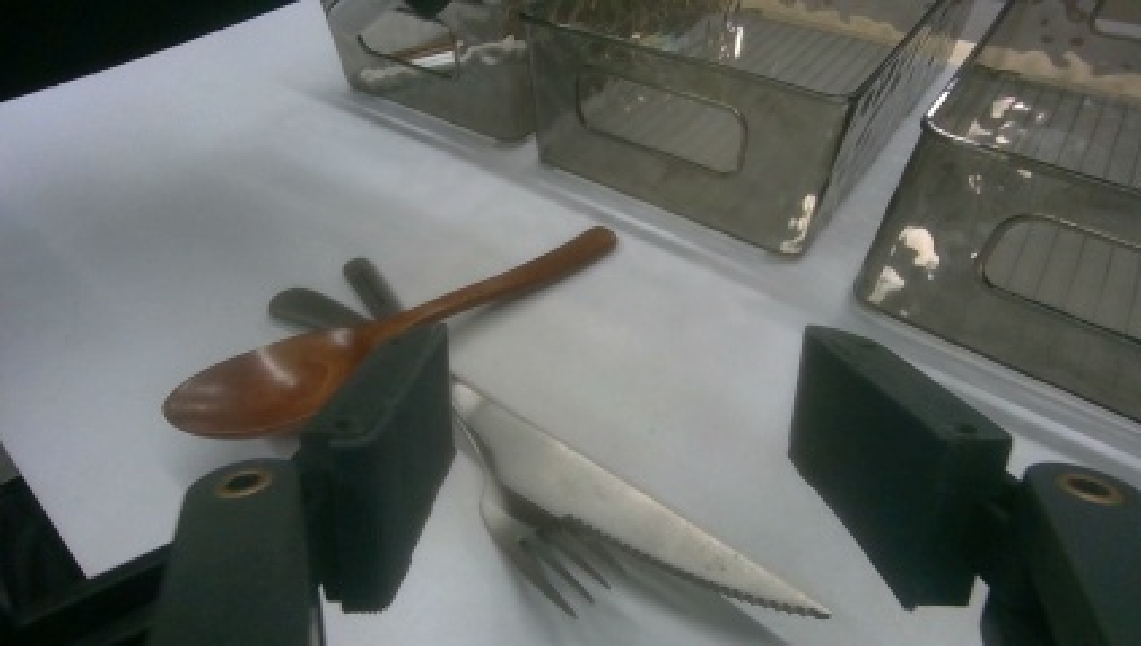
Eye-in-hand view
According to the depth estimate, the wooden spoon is 7.1 in from the camera.
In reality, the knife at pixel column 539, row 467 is 0.6 in wide.
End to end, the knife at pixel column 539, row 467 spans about 4.1 in.
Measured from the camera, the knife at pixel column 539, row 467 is 7.1 in away.
